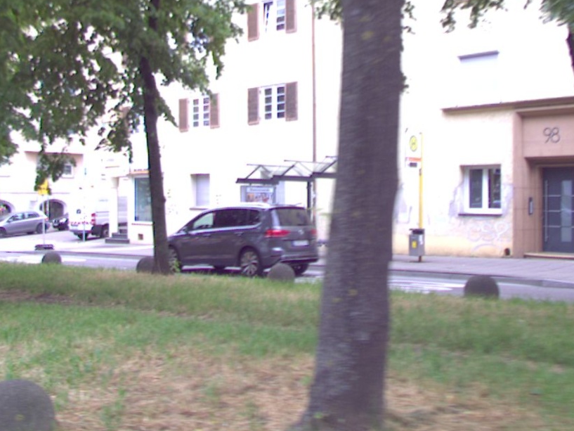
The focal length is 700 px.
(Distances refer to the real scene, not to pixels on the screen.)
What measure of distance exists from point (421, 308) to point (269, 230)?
796 cm

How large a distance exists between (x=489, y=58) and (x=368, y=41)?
53.9ft

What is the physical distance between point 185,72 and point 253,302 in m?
6.68

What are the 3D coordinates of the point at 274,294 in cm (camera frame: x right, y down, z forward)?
(-17, 103, 945)

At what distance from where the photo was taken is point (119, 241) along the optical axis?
102 ft

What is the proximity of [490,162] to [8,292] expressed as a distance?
1298 centimetres

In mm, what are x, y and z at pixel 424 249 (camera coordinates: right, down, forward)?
(3622, 855, 18348)

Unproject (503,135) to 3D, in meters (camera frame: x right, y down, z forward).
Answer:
(5.90, -2.13, 18.91)

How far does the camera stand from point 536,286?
13.4 meters

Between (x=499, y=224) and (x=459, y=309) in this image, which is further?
(x=499, y=224)

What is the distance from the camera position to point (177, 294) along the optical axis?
380 inches

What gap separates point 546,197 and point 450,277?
568cm

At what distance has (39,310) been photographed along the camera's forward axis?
27.7ft

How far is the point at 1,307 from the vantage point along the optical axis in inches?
359

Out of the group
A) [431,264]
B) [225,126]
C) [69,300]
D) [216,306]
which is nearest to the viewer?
[216,306]

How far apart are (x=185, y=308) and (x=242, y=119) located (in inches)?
699

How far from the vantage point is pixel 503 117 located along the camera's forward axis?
18888mm

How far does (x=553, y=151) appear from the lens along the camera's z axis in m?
18.1

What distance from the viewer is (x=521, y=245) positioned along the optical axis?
1865 centimetres

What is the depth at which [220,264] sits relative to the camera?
16.3m

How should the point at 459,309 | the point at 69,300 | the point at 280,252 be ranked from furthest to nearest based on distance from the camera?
the point at 280,252 > the point at 69,300 > the point at 459,309

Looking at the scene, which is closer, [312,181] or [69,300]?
[69,300]

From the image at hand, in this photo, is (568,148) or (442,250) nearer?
(568,148)
